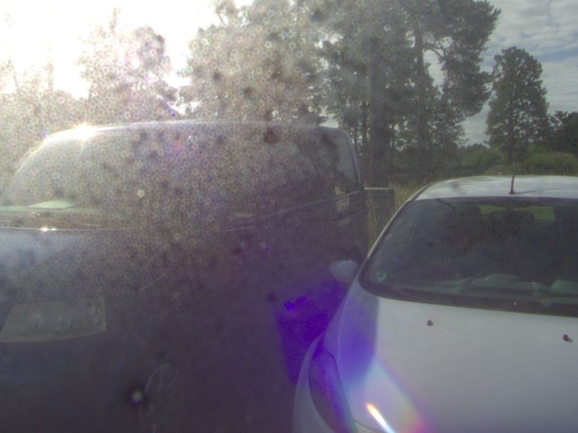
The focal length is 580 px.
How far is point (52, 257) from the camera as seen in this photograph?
2.82 m

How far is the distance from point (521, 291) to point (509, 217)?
147 cm

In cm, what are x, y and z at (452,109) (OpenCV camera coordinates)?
(1193, -766, 4418)

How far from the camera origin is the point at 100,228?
3038 mm

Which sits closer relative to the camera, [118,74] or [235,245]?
[235,245]

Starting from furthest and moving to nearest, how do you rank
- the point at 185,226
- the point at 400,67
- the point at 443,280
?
the point at 400,67
the point at 443,280
the point at 185,226

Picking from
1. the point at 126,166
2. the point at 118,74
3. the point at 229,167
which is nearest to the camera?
the point at 229,167

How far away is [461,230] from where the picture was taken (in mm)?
4213

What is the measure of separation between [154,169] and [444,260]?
242cm

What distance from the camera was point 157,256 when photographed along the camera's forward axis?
3058 mm

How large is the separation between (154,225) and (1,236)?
856 mm

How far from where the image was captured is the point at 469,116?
46.8 metres

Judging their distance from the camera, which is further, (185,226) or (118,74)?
(118,74)

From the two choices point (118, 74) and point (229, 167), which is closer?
point (229, 167)

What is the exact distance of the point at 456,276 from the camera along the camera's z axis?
4186mm

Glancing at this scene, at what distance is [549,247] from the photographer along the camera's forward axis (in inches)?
183

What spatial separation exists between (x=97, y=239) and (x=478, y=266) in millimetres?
2585

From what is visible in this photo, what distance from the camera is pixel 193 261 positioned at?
10.8ft

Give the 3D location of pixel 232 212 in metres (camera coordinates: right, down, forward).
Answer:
(-0.33, -0.02, 3.32)

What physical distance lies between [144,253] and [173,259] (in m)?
0.22

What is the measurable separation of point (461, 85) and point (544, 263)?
140ft

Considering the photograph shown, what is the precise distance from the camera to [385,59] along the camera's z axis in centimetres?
1552

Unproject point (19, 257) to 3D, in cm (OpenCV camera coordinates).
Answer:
(-138, 21, 285)
